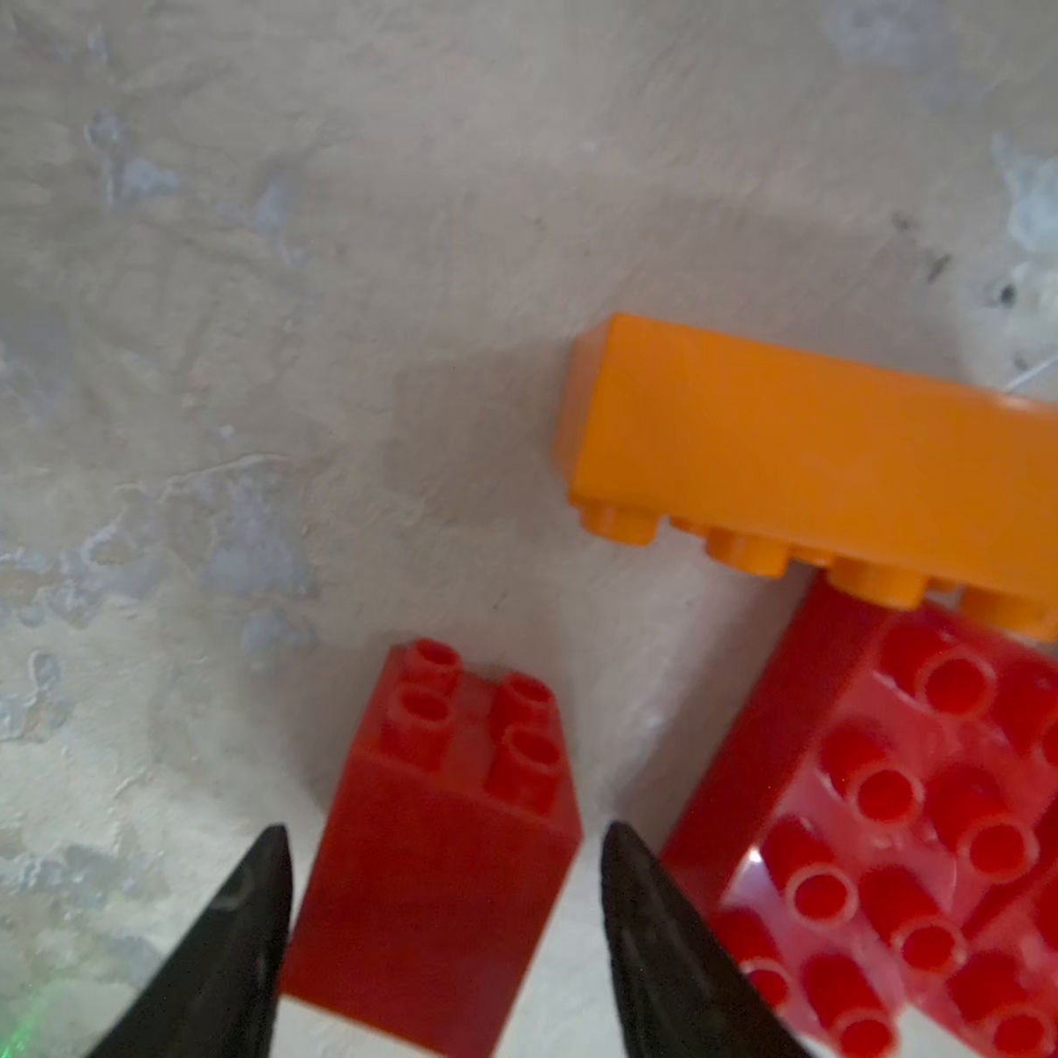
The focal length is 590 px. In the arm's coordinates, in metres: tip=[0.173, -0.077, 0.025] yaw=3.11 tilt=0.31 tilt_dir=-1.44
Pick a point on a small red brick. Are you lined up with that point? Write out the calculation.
Small red brick: at (435, 878)
Where the gripper would land: (449, 847)
Error right in the picture ≈ 0.000 m
Error up in the picture ≈ 0.008 m (measured parallel to the ground, though from here the point appears below the landing spot)
Picture right, in the arm's axes = (cos(yaw), sin(yaw)) = (cos(3.11), sin(3.11)) = (-1.000, 0.032)
Picture up, in the arm's axes = (-sin(yaw), cos(yaw)) = (-0.032, -1.000)
Move = error right · picture right + error up · picture up = 0.000 · (-1.000, 0.032) + 0.008 · (-0.032, -1.000) = (0.000, -0.008) m
Target = tip + move = (0.173, -0.077) + (0.000, -0.008) = (0.173, -0.085) m
Length of the move = √(0.000² + (-0.008)²) = 0.008 m
Lined up (within 0.02 m)? 0.008 < 0.02, so yes
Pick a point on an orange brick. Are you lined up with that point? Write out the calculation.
Orange brick: at (886, 468)
Where the gripper would land: (449, 847)
Error right in the picture ≈ 0.049 m
Error up in the picture ≈ 0.060 m
Picture right, in the arm's axes = (cos(yaw), sin(yaw)) = (cos(3.11), sin(3.11)) = (-1.000, 0.032)
Picture up, in the arm's axes = (-sin(yaw), cos(yaw)) = (-0.032, -1.000)
Move = error right · picture right + error up · picture up = 0.049 · (-1.000, 0.032) + 0.060 · (-0.032, -1.000) = (-0.051, -0.058) m
Target = tip + move = (0.173, -0.077) + (-0.051, -0.058) = (0.122, -0.135) m
Length of the move = √((-0.051)² + (-0.058)²) = 0.077 m
Lined up (within 0.02 m)? 0.077 ≥ 0.02, so no
